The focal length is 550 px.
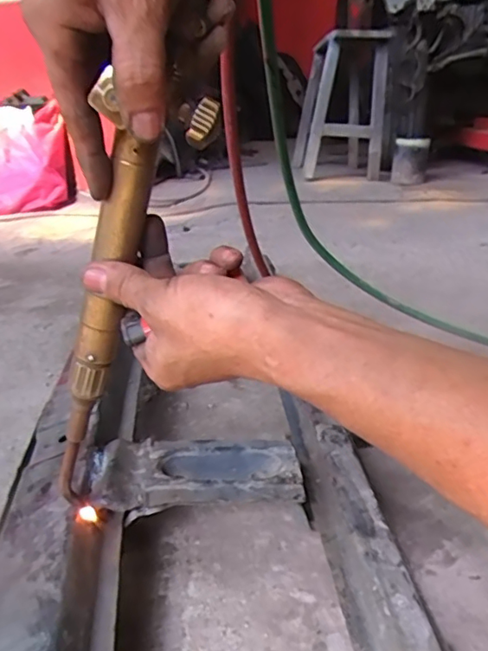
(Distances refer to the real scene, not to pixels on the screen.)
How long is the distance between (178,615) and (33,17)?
17.81 inches

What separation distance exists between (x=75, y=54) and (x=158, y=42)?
4.1cm

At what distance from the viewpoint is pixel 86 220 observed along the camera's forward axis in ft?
6.913

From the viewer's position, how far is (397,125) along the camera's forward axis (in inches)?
103.10

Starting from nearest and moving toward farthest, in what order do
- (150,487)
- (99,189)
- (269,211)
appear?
(99,189)
(150,487)
(269,211)

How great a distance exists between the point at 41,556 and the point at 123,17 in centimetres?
36.1

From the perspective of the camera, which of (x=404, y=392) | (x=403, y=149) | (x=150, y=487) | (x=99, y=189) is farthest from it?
(x=403, y=149)

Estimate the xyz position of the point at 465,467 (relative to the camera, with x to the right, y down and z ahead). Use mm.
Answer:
(83, 53, 205)

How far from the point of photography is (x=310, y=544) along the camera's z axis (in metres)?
0.539

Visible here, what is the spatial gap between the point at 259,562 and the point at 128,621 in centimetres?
13.1

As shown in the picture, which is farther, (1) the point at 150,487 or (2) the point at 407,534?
(2) the point at 407,534

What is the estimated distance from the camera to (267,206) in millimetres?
2060

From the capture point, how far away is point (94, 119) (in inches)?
11.12

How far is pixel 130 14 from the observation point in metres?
0.244

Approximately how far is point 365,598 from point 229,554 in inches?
6.87

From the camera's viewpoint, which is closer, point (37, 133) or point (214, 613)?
point (214, 613)

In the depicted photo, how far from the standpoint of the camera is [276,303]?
0.269m

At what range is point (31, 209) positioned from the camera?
7.099ft

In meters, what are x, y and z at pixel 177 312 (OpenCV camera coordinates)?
(-0.033, -0.007, 0.279)

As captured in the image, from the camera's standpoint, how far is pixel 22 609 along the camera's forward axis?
1.231 ft

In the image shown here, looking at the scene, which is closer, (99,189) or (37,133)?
(99,189)

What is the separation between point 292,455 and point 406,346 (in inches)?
11.50

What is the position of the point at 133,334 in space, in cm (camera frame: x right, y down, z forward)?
(-6.4, 0.5, 32.2)
